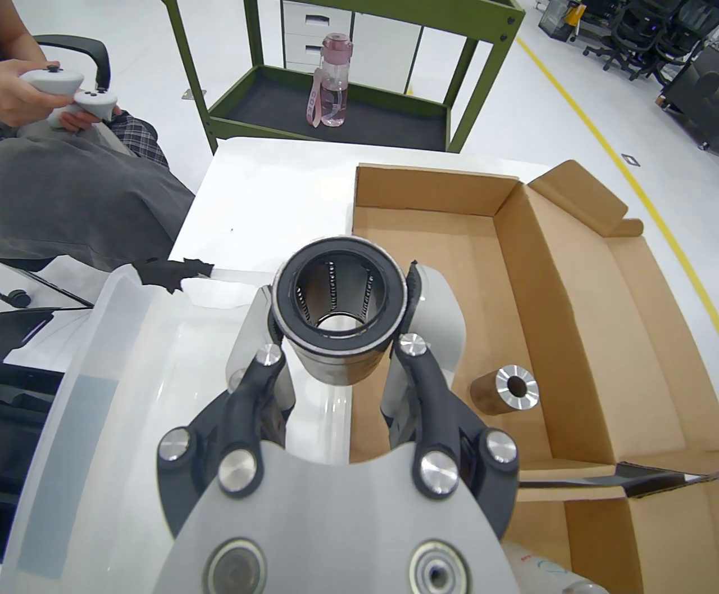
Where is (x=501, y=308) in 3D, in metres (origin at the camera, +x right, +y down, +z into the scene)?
(0.179, 0.027, 0.315)

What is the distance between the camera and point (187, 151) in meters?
1.22

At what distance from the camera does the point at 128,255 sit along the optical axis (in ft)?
1.41

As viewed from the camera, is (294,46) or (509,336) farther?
(294,46)

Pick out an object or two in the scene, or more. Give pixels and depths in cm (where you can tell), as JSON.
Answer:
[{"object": "green cart", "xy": [359, 112], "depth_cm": 81.4}, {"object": "black ring-ended linear bearing", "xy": [340, 306]}, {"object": "metal bushing", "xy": [505, 390], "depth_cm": 22.3}]

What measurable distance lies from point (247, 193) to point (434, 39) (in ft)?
9.74

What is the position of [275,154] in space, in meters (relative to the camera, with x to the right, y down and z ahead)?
(-0.123, -0.212, 0.428)

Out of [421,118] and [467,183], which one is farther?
[421,118]

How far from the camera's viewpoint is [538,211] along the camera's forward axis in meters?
0.31

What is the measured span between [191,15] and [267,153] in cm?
288.6

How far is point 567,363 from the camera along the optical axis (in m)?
0.24

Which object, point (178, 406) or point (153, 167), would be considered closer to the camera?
point (178, 406)

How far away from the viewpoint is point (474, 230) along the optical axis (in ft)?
1.21

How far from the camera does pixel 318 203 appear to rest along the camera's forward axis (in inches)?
15.14

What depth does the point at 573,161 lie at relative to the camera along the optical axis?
30.7 cm

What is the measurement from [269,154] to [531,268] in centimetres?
40.9

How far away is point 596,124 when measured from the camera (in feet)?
5.97

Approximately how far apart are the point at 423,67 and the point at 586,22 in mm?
2578
